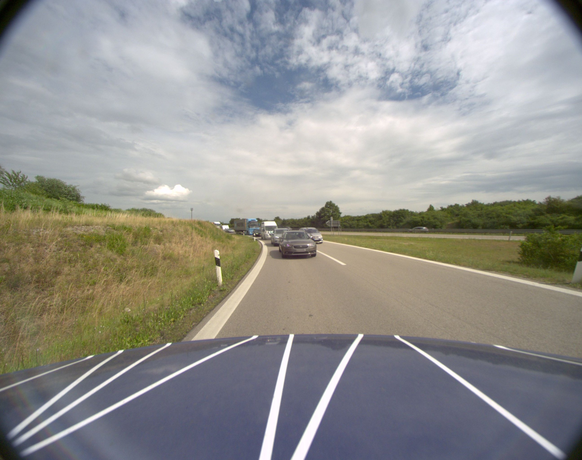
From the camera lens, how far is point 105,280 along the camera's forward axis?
6.40 meters

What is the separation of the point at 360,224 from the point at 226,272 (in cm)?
6673

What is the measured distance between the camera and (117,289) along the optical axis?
621cm

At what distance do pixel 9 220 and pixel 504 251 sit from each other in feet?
98.6

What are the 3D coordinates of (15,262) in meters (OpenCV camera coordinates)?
(-6.99, 0.77, 5.17)

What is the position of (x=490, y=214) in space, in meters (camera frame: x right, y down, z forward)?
(45.91, -4.22, 47.43)

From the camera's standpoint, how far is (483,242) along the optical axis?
21.9m

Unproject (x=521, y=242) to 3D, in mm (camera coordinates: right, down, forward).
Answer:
(14386, 647, 12792)

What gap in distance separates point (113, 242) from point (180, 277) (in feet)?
9.34

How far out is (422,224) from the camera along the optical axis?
5518 centimetres

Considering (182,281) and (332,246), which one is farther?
(332,246)

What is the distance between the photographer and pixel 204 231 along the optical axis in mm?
23417

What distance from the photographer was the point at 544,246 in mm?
10987

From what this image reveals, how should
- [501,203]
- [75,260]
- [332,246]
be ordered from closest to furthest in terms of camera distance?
[75,260] < [332,246] < [501,203]

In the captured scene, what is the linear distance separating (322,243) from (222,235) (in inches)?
522

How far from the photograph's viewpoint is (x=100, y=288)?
5.95 meters

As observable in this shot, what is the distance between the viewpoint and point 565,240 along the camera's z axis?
1011cm

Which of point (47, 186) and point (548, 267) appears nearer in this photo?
point (548, 267)

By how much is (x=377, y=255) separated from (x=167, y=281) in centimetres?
1047

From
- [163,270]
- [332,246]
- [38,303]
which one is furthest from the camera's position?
[332,246]

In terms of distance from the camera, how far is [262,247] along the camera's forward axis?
18.9 metres

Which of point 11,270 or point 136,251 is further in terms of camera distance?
point 136,251

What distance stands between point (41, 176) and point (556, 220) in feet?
377
